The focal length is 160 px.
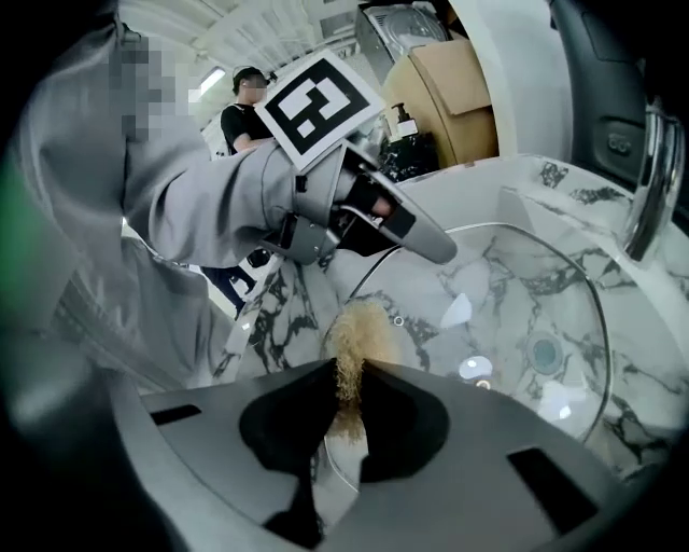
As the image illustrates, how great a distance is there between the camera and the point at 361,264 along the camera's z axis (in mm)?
280

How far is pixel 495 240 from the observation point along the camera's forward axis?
9.52 inches

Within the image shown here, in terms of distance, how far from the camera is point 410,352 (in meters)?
0.211

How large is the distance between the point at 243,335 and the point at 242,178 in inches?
4.82

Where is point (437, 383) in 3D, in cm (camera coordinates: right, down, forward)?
(4.1, 4.8, 6.2)

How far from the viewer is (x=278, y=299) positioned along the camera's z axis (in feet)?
0.487

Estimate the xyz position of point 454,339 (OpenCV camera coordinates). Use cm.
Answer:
(14.8, 8.5, 19.6)

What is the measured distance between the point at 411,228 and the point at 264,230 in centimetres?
13.3

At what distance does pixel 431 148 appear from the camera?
19.91 inches

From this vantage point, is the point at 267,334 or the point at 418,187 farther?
the point at 418,187

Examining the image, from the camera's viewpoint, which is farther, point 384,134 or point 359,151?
point 384,134

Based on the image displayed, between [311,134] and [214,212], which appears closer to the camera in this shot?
[311,134]

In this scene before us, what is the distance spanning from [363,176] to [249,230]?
0.111m

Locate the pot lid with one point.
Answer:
[516,313]

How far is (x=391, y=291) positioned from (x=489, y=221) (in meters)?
0.220

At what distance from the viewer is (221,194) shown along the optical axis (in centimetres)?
10.5

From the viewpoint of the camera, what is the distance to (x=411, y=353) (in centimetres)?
20.9

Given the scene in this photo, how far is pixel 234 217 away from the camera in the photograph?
0.393ft
